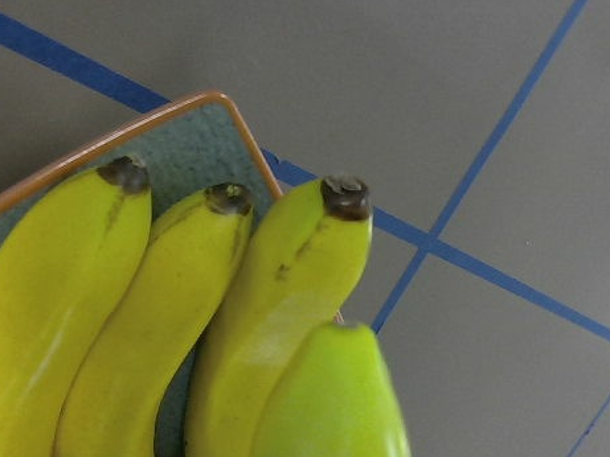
Quick one: depth of pixel (78, 217)?
[A] 7.7 cm [B] 16.5 cm
[B] 16.5 cm
I'm checking: pixel (441, 296) further than 90 cm from the camera?
[A] Yes [B] No
[B] No
What's farther from the viewpoint: pixel (556, 107) or pixel (237, 33)?
[A] pixel (237, 33) [B] pixel (556, 107)
[B] pixel (556, 107)
Depth of pixel (438, 268) from the viewer?
[A] 40.5 cm [B] 22.6 cm
[A] 40.5 cm
What's the depth of pixel (555, 90) in this frame?
[A] 156.3 cm [B] 19.3 cm [C] 38.8 cm [D] 77.9 cm
[C] 38.8 cm
What's the depth to pixel (364, 98)?
[A] 18.1 cm [B] 10.7 cm [C] 6.3 cm [D] 30.8 cm
[D] 30.8 cm
